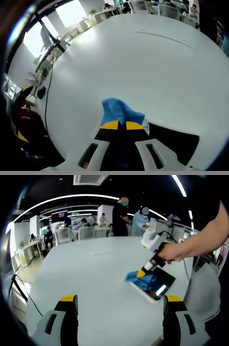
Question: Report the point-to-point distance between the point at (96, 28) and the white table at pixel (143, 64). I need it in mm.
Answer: 550 mm

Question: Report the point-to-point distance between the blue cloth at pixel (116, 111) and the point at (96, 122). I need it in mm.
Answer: 67 mm

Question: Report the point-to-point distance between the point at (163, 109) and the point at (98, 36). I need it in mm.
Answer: 435 mm

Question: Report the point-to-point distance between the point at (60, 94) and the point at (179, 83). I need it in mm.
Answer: 368 mm

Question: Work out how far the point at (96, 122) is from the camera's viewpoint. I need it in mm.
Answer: 147 mm

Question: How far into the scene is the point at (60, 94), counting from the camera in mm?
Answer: 218 mm

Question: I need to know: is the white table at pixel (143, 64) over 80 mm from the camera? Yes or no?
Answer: yes

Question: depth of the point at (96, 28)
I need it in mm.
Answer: 450 mm

